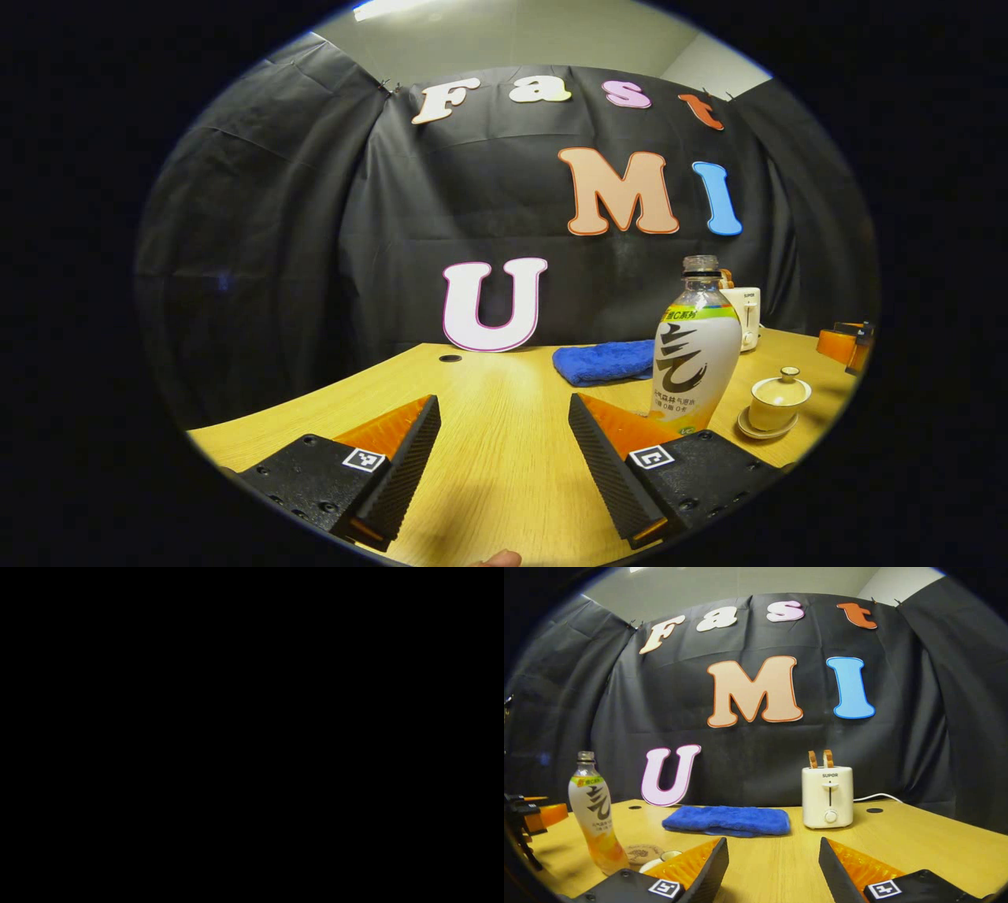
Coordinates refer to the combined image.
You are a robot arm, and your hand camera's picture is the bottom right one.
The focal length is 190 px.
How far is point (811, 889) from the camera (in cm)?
21.2
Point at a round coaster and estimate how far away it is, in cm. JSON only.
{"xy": [644, 852], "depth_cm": 28.0}
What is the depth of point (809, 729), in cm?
73.0
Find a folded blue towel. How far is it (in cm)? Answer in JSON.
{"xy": [726, 820], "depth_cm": 45.5}
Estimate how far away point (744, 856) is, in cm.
32.7
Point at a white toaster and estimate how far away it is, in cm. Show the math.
Pixel: (827, 797)
Edge pixels: (802, 797), (853, 797)
Apparent span = 853 - 802 = 51 px
True span: about 13.2 cm
Distance = focal length * true span / apparent span = 190 * 13.2 / 51 = 49.2 cm
